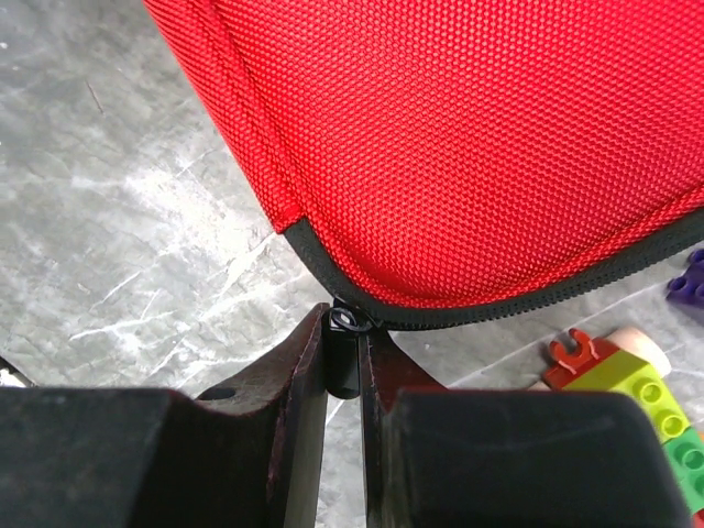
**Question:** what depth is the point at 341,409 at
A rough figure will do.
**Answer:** 8 in

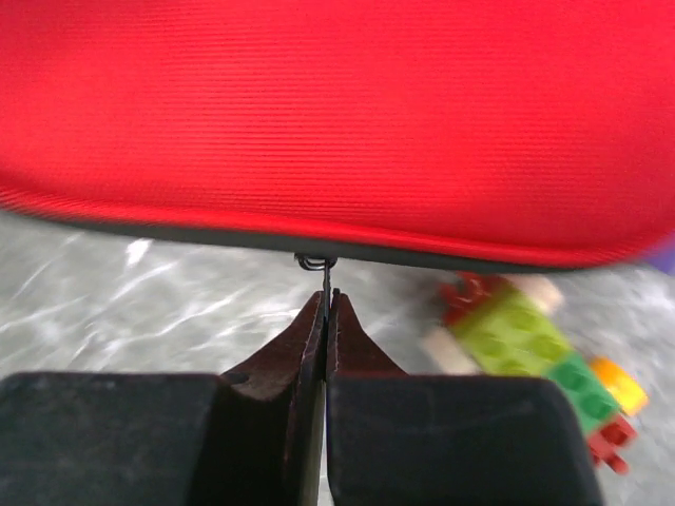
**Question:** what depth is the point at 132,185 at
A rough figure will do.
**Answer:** 8 in

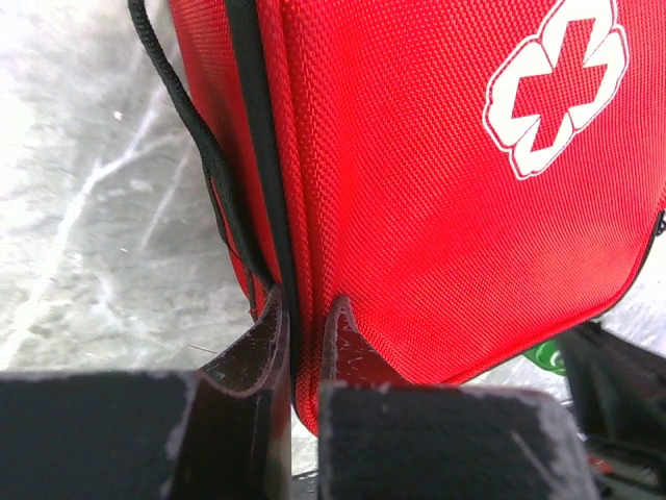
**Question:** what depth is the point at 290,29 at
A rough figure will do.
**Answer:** 3 in

